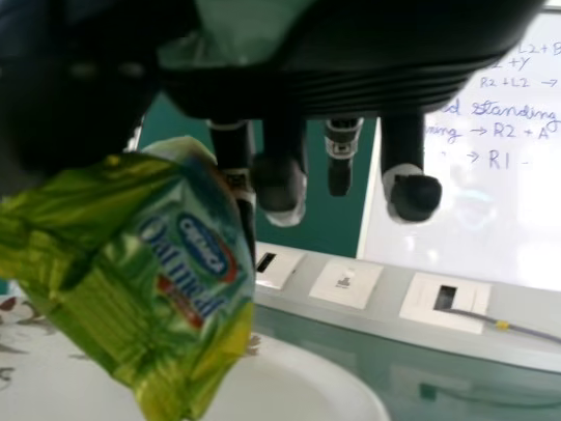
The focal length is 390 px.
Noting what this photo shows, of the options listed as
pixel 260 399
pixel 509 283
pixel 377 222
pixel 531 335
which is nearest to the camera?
pixel 260 399

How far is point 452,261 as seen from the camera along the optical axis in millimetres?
537

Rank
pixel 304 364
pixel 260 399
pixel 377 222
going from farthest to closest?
pixel 377 222 → pixel 304 364 → pixel 260 399

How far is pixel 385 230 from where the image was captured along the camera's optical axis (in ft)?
1.99

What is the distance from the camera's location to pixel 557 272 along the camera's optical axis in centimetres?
45.1

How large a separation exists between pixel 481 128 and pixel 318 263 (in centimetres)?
33.5

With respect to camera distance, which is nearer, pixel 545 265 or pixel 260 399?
pixel 260 399

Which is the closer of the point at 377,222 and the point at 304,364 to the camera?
the point at 304,364

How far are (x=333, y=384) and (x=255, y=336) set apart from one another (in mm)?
99

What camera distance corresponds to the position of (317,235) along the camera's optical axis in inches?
26.22

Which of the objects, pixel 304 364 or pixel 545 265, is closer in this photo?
pixel 304 364

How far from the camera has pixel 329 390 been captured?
0.791ft

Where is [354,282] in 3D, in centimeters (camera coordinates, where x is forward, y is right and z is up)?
(55.5, 10.7, -10.5)

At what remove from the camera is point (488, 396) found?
0.29 metres

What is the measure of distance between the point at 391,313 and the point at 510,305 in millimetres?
158

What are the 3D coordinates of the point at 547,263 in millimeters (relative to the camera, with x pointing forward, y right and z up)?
(462, 369, -73)

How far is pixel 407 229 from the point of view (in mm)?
587

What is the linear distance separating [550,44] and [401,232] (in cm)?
39.6

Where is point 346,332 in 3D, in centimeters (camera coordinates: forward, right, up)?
(48.9, 8.6, -16.0)

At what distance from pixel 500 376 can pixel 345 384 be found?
22.3cm

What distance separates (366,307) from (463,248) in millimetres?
171

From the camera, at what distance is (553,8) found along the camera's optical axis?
495 mm

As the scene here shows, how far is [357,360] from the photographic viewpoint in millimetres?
382
